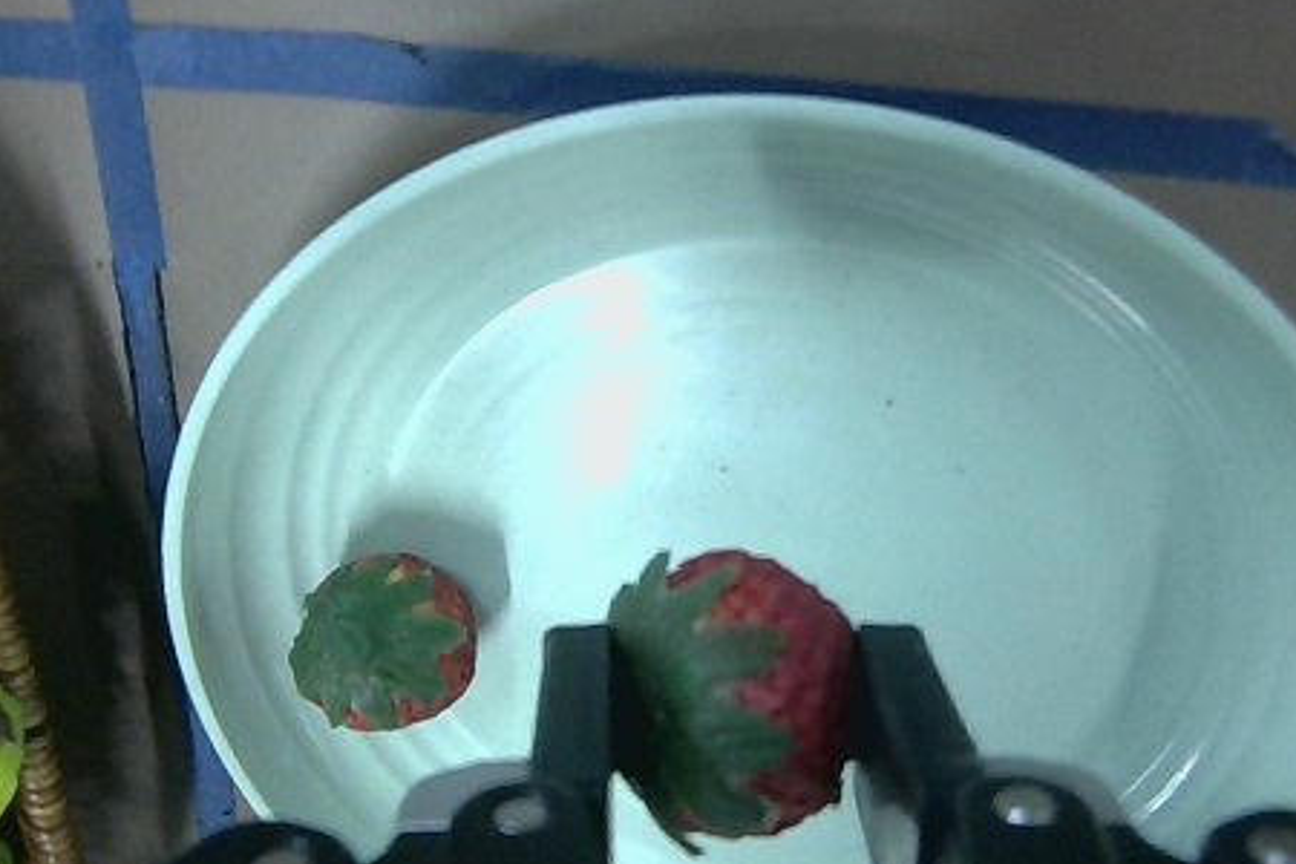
The strawberry at pixel (730,686) width?
Best guess: 2.3 cm.
what depth is the strawberry at pixel (730,686) at
The depth is 13.9 cm.
